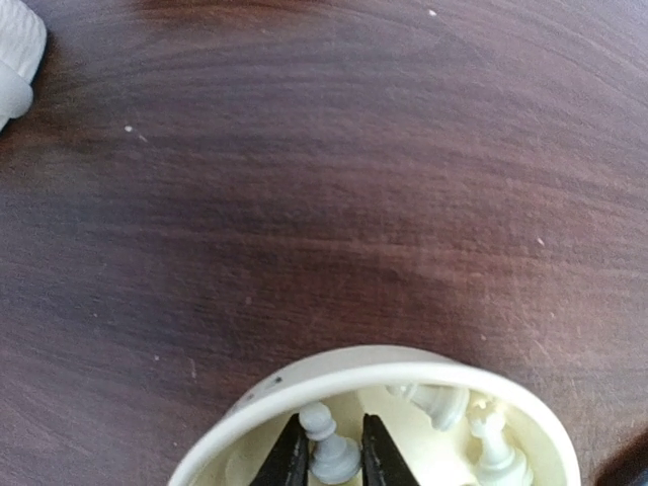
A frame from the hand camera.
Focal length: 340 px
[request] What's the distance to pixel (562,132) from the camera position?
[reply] From where the picture was taken, pixel (562,132) is about 12.4 cm away.
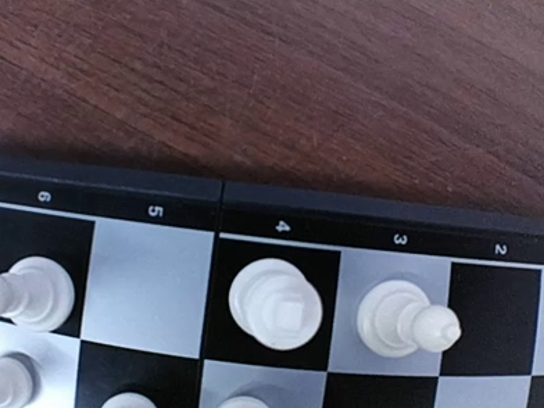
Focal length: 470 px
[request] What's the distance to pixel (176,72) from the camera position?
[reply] From where the picture was taken, pixel (176,72) is about 14.2 cm away.
